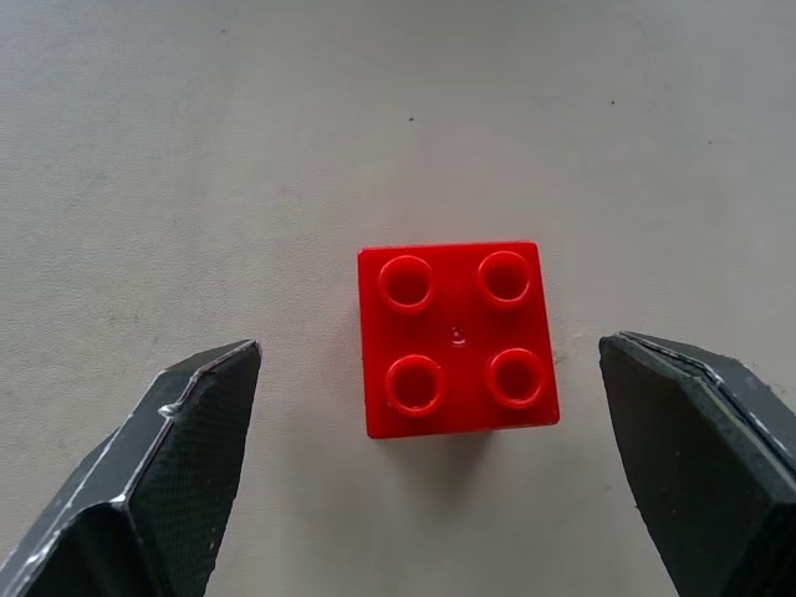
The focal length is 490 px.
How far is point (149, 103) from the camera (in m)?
0.134
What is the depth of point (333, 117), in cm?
13.5
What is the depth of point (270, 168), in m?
0.131
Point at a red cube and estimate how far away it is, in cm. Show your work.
Pixel: (457, 355)
Edge pixels: (362, 344), (548, 330)
Size in the image = √((548 − 362)² + (344 − 330)²) = 187 px
Physical size ≈ 3.6 cm
Depth = focal length × physical size ÷ size in the image = 490 × 3.6 ÷ 187 = 9.4 cm
